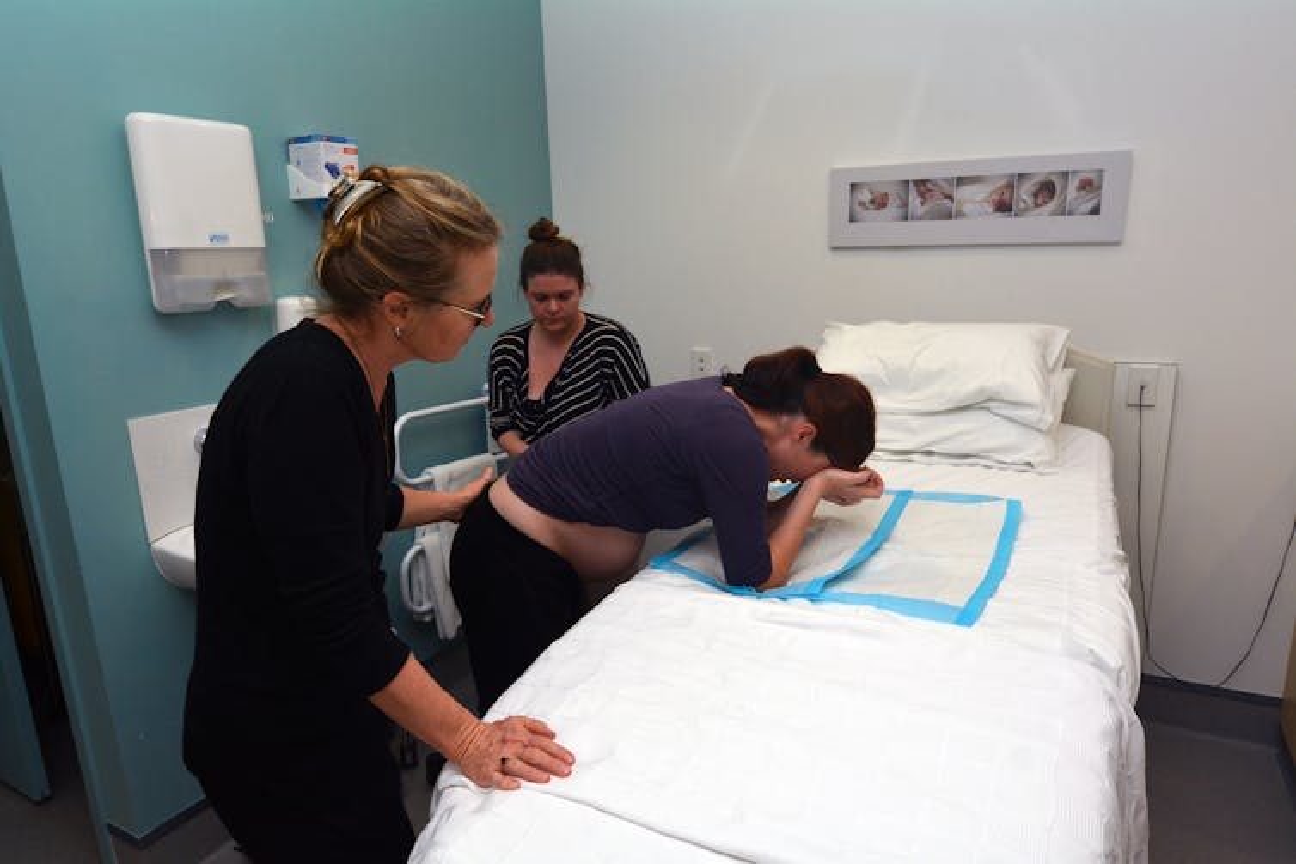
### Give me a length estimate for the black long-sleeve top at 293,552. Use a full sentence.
At its longest, the black long-sleeve top at 293,552 measures roughly 0.55 meters.

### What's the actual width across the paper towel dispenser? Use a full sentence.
The width of the paper towel dispenser is 0.26 meters.

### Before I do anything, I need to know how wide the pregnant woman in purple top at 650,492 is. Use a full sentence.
The pregnant woman in purple top at 650,492 is roughly 0.40 meters across.

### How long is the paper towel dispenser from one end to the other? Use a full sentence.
The maximum extent of the paper towel dispenser is roughly 0.39 meters.

